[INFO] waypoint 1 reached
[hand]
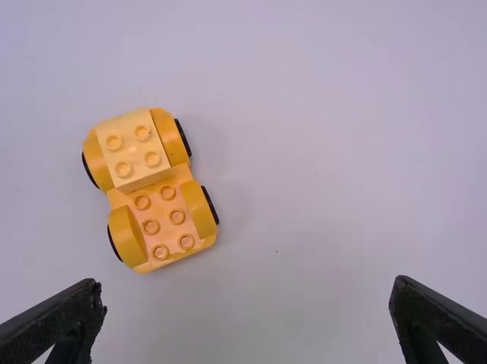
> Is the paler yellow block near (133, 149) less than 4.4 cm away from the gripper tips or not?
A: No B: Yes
A
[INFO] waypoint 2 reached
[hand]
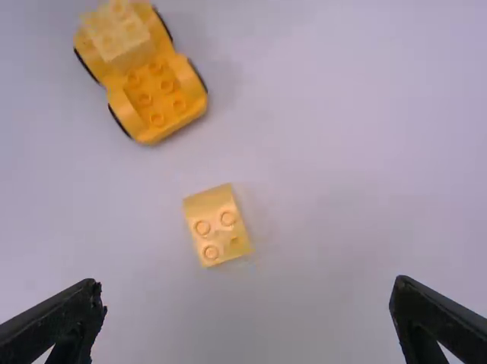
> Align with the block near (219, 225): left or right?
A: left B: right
A
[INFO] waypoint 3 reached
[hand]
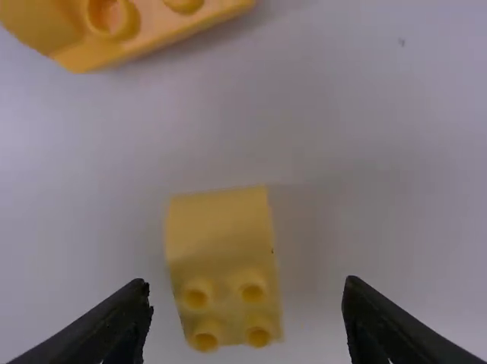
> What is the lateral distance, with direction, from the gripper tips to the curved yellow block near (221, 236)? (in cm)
0.7 cm to the left
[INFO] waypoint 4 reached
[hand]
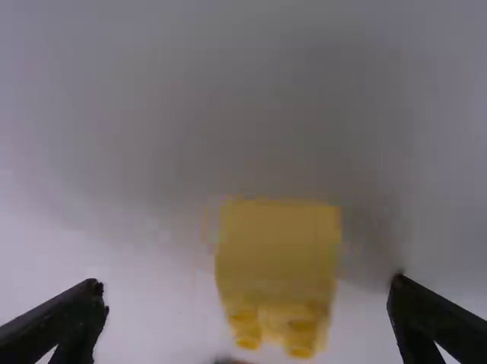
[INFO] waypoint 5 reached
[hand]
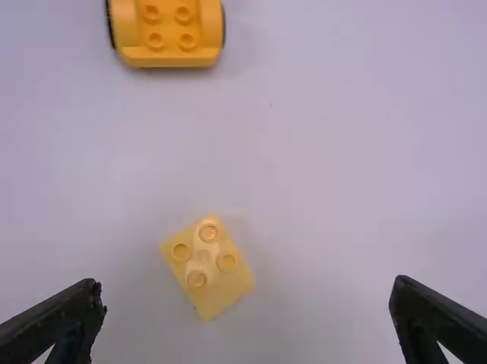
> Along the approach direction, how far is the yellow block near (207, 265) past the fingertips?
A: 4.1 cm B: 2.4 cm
A
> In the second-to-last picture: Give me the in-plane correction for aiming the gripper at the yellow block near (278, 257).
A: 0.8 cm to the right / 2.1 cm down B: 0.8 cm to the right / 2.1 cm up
B
